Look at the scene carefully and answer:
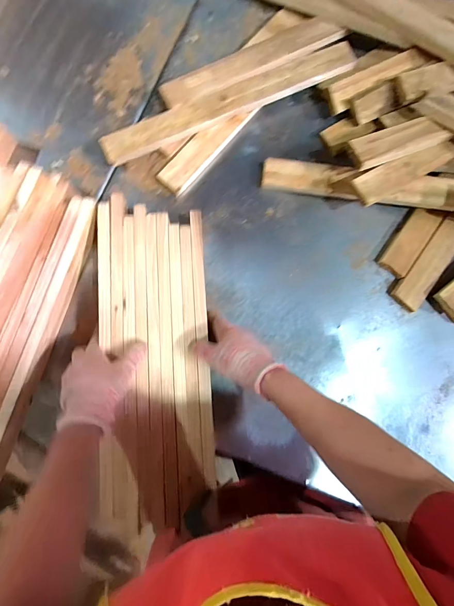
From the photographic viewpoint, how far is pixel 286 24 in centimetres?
66.0

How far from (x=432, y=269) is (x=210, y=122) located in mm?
499

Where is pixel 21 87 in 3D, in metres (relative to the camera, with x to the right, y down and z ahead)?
(-0.402, -0.422, 0.642)

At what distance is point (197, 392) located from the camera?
1.704ft

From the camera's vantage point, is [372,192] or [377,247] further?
[377,247]

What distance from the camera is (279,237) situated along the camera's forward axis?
62.2 centimetres

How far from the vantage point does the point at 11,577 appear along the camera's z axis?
0.995ft

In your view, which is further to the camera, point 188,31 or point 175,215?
point 188,31

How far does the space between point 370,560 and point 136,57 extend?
2.798 ft

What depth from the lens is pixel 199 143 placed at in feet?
2.001

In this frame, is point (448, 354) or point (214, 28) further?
point (214, 28)

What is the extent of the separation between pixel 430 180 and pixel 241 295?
41.3 centimetres

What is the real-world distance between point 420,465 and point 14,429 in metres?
0.568

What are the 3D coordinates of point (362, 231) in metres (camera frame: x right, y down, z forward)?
(0.263, -0.138, 0.632)

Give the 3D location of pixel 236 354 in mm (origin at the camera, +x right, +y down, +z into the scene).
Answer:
(13, 72, 461)

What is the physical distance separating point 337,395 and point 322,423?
0.704ft

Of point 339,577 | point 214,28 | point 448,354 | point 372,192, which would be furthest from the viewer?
point 214,28

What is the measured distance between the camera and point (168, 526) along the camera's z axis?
0.491 m

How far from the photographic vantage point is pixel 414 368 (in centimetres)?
59.3

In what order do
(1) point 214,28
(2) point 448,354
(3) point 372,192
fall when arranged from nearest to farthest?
(3) point 372,192, (2) point 448,354, (1) point 214,28

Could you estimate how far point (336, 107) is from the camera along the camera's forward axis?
2.047ft

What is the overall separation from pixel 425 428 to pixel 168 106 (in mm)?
750

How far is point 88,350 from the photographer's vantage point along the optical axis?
0.509 metres
